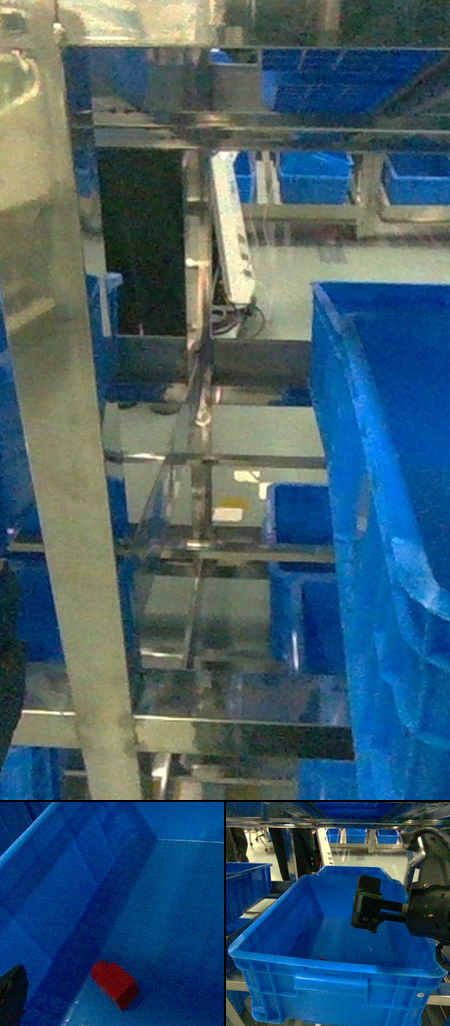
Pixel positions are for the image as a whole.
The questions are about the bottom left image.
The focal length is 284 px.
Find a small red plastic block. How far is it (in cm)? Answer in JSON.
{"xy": [115, 983], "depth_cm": 33.1}
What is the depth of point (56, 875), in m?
0.39
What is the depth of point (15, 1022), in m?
0.09
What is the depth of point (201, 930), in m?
0.35
